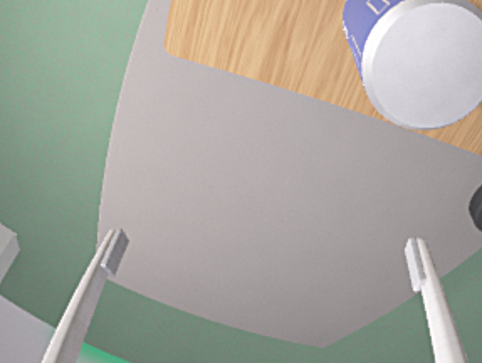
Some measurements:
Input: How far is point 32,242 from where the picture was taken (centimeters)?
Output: 192.3 cm
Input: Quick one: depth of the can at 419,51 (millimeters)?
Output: 120 mm
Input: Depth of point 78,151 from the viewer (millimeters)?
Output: 1239 mm
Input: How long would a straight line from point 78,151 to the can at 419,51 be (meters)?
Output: 1.357 m
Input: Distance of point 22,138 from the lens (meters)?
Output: 1.269 m
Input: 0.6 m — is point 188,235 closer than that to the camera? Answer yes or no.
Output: Yes
